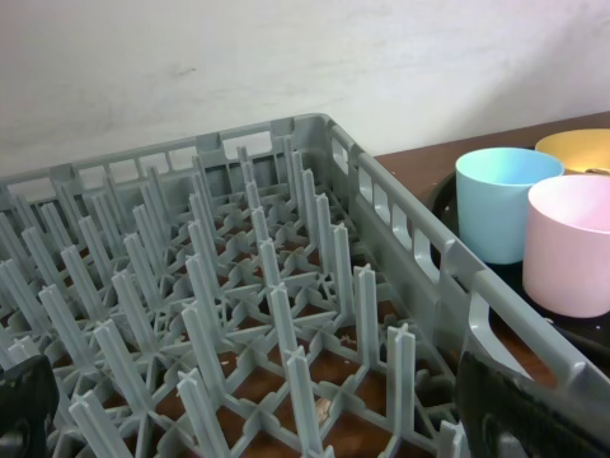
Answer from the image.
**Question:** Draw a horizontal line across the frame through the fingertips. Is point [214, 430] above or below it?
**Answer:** below

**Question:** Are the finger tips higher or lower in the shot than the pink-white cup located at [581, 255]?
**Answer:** lower

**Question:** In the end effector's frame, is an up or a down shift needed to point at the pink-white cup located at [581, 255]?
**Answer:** down

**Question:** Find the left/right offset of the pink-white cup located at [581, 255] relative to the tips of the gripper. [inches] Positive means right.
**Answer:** +8.3

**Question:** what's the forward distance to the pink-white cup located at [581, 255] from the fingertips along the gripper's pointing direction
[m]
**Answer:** 0.162

